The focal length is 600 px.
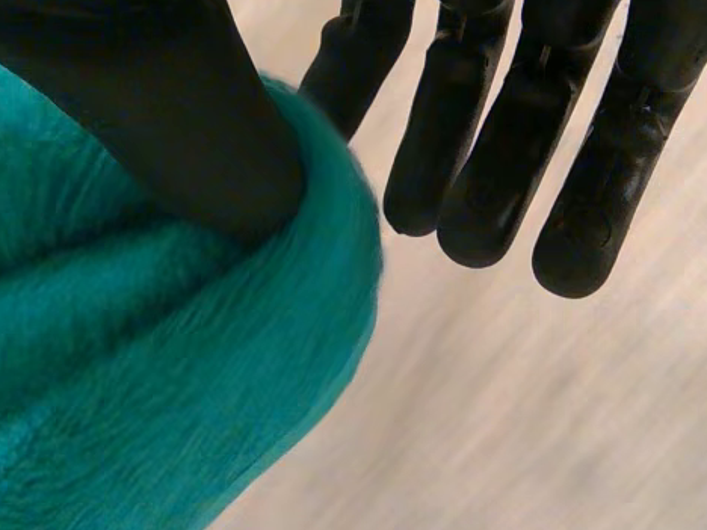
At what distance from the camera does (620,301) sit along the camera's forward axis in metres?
0.563

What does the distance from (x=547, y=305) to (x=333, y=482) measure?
0.280 metres

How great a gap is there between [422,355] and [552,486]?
0.578 ft

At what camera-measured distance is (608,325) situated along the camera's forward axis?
0.560 m

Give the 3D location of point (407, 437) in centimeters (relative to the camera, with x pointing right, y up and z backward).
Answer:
(5.4, -17.2, -58.9)

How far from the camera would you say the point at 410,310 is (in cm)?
63.1

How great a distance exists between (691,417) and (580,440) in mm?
99

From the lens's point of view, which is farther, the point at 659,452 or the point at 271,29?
the point at 271,29

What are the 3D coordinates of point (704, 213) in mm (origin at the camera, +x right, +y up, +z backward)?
(343, 50, -561)

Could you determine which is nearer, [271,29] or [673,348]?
[673,348]

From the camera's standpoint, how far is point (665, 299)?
0.550 meters

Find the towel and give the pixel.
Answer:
(92, 435)

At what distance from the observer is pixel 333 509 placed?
590mm

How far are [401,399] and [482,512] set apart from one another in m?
0.133

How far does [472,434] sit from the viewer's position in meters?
0.570

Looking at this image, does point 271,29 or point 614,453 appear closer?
point 614,453

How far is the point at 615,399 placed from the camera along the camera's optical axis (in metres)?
0.537

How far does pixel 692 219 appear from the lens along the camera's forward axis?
0.563 m
